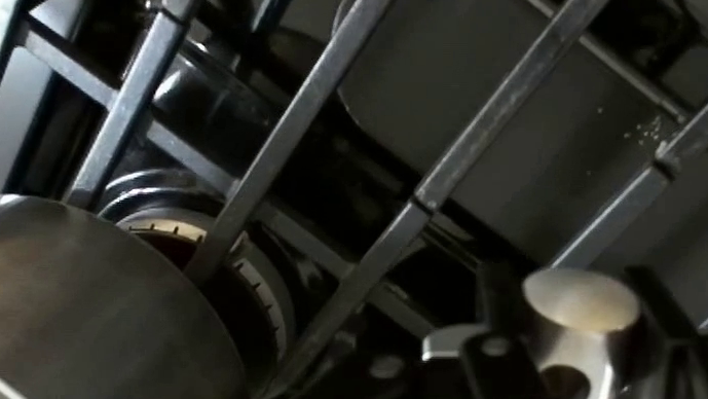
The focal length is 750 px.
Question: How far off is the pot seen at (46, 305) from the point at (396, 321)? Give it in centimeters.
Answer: 12.1

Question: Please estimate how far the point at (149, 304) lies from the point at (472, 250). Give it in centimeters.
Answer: 12.0

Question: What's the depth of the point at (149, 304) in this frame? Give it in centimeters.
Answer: 26.3

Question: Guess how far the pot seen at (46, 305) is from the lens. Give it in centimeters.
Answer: 23.4

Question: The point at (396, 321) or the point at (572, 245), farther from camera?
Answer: point at (396, 321)

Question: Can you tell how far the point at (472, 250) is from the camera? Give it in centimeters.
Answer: 29.2

